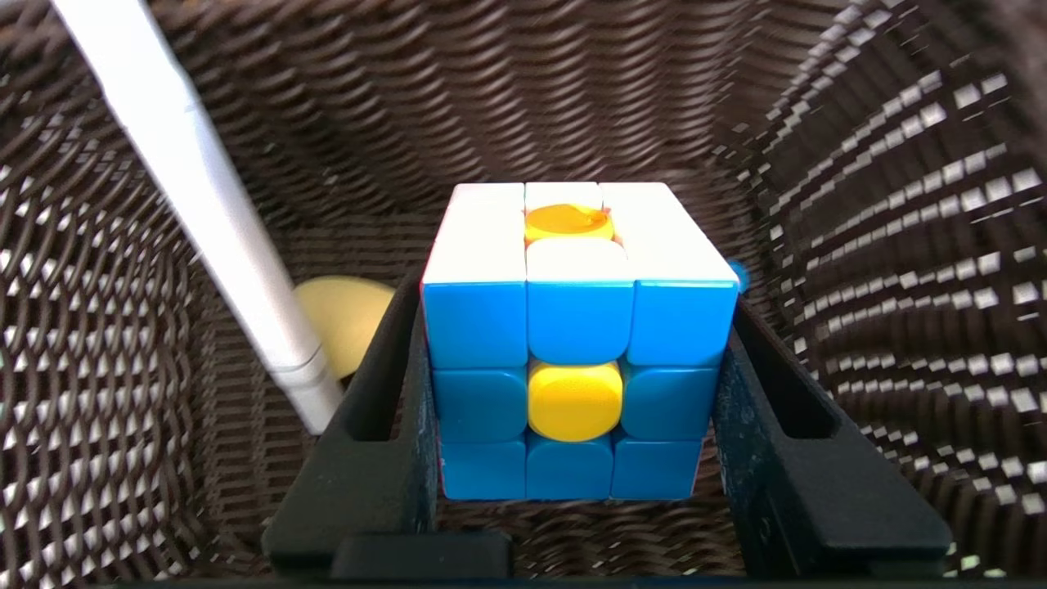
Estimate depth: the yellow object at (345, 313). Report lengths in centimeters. 20.3 centimeters
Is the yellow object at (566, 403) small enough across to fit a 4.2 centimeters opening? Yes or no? Yes
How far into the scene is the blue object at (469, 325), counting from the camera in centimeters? 10.6 centimeters
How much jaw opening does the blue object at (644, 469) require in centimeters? 1.9 centimeters
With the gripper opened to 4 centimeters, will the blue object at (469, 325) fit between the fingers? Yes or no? Yes
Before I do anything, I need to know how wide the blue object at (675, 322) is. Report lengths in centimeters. 1.9 centimeters
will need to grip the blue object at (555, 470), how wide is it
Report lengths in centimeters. 2.0 centimeters
